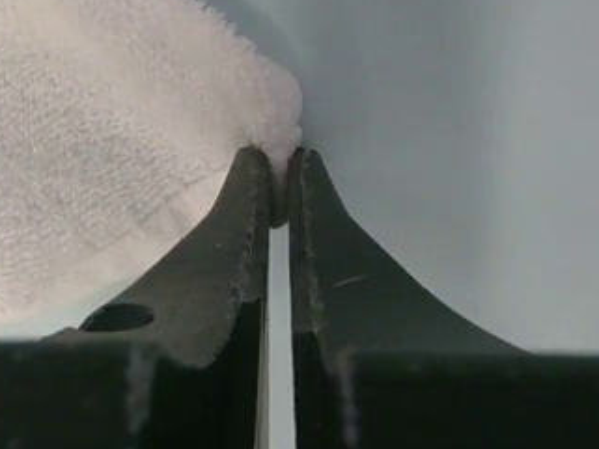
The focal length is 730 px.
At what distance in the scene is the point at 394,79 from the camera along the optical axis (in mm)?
144

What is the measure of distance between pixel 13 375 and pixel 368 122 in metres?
0.121

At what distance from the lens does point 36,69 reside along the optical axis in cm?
14.7

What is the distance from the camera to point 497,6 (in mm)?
134

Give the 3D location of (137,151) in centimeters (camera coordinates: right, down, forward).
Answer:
(-3.4, -1.5, 15.2)

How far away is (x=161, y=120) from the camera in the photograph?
5.86 inches

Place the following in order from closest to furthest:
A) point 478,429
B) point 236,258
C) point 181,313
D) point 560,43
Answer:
point 478,429
point 181,313
point 236,258
point 560,43

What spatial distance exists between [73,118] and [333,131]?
5.4 cm

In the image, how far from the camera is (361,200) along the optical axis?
0.509 feet

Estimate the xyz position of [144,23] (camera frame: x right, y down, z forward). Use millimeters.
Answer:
(-31, -41, 144)

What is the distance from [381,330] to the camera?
0.219 ft

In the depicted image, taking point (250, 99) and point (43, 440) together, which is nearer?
point (43, 440)

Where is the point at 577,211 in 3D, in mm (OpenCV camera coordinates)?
(55, -3, 145)

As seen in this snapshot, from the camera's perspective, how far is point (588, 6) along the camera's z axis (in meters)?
0.130

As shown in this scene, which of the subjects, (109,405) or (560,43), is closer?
(109,405)

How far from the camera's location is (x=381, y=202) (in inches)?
6.08

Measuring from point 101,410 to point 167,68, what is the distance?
0.119 meters

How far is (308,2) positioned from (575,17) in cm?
5.0

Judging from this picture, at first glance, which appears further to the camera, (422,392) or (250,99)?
(250,99)

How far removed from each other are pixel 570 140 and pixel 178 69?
78 millimetres

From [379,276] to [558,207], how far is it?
7.5cm

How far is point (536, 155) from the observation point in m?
0.142

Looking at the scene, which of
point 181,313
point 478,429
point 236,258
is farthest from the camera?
point 236,258
